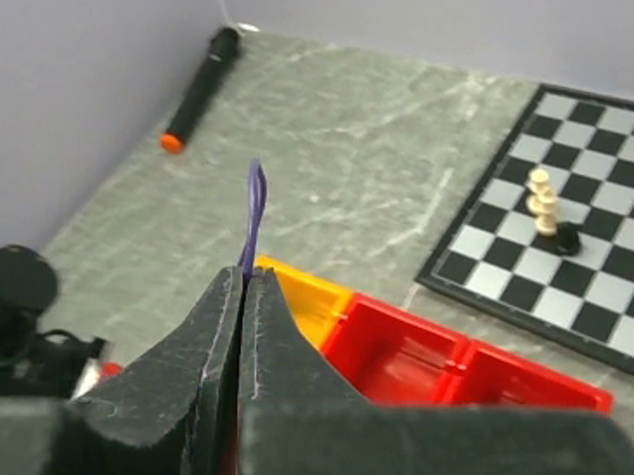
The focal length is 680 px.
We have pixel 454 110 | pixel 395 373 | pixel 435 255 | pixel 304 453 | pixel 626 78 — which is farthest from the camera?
pixel 454 110

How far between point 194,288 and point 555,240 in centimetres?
41.6

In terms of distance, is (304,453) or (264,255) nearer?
(304,453)

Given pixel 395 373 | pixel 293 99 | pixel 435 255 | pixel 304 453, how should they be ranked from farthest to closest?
pixel 293 99 → pixel 435 255 → pixel 395 373 → pixel 304 453

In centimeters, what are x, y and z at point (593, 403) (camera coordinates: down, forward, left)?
(13.0, 55.8, -21.7)

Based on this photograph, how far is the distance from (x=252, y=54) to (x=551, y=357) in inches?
26.47

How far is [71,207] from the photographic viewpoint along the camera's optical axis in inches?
39.70

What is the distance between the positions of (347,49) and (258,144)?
0.702ft

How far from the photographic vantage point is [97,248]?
92.1 cm

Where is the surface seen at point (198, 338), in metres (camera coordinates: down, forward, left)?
(0.015, 0.102, 0.018)

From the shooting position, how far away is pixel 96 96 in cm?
98.3

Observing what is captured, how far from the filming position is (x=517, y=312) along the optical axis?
0.68m

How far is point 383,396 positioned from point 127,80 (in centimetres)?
63.1

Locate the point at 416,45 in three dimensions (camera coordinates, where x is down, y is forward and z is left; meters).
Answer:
(-0.271, 0.960, -0.140)

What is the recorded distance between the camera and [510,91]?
88.1 cm

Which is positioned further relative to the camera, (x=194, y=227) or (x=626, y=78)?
(x=194, y=227)

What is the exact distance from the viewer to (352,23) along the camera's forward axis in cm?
99.7

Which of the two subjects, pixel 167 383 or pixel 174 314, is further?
pixel 174 314

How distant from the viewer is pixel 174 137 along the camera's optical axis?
97.3cm

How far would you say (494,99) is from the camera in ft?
2.89

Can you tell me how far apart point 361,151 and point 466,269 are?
244 millimetres

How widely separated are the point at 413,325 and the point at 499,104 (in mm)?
373

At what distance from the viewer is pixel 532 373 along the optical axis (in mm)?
583
